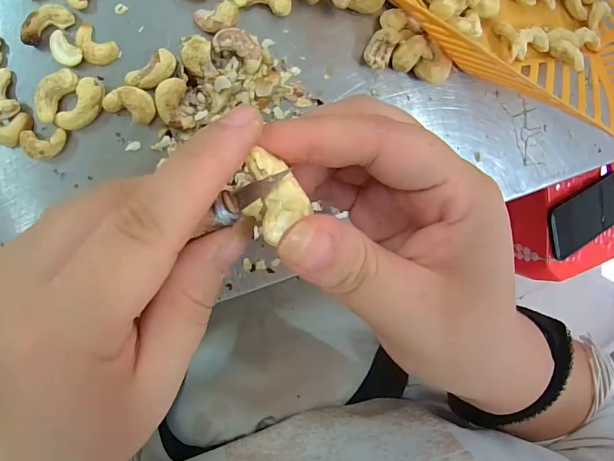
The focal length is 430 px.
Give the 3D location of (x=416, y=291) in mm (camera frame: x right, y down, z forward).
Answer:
(31, 17, 119)

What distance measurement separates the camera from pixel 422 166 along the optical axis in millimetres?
117

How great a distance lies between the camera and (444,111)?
22.8 centimetres

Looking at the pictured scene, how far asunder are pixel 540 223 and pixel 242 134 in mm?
553

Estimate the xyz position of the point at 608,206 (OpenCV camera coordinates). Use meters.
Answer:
(0.459, -0.047, 0.541)

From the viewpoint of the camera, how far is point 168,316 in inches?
4.50

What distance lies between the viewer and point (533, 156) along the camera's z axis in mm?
248

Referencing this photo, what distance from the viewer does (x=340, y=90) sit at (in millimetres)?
212

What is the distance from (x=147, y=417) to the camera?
0.368ft

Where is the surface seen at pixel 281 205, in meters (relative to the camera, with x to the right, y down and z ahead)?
(-0.007, -0.007, 0.116)

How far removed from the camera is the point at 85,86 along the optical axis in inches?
6.82

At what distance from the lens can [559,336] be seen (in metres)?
0.188

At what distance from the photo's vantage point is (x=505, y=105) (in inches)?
9.28
